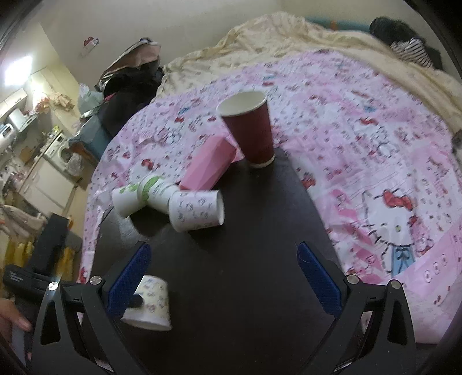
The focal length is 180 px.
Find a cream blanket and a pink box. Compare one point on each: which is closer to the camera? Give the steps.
Cream blanket: pixel (246, 44), depth ~ 94.4 cm
Pink box: pixel (215, 156), depth ~ 32.0 cm
Comparison: 32.0 < 94.4
Answer: pink box
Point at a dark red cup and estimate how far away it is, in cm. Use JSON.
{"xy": [244, 112], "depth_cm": 23.8}
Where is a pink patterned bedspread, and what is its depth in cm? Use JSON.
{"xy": [371, 155], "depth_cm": 23.6}
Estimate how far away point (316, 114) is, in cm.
34.6
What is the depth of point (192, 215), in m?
0.255
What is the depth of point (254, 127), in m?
0.261
